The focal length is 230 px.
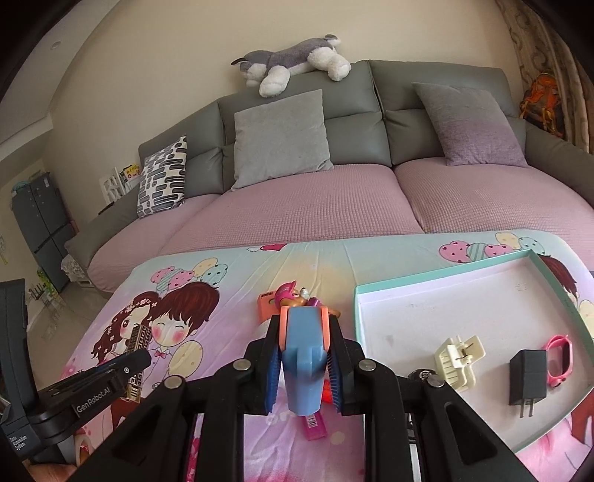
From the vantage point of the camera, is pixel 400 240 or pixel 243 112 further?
pixel 243 112

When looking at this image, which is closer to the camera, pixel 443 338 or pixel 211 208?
pixel 443 338

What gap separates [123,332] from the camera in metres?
0.328

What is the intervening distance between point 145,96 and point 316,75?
4.329 ft

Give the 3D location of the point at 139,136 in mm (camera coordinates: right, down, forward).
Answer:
(-1261, -973, 1241)

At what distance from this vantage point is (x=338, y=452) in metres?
0.148

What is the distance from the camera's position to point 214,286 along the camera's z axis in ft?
1.246

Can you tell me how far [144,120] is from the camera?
1.167 metres

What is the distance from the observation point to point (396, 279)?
0.253 metres

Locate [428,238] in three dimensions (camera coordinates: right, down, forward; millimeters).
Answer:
(215, -39, 342)

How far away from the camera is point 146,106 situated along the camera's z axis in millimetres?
1101

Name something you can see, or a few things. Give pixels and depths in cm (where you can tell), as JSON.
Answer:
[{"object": "grey sofa", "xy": [334, 111], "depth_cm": 81.2}, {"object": "pink watch band", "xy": [561, 356]}, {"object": "black plug adapter", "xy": [527, 375]}, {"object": "plush husky", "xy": [293, 63]}, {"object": "shallow teal-rimmed tray", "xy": [438, 274], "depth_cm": 24.5}]

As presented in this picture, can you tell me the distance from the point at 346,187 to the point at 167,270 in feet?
1.695

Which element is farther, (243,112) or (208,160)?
(208,160)

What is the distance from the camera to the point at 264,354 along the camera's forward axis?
0.084 m

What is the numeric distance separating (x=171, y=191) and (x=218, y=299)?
888mm

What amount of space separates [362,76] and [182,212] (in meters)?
1.016

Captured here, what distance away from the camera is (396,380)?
0.216 ft
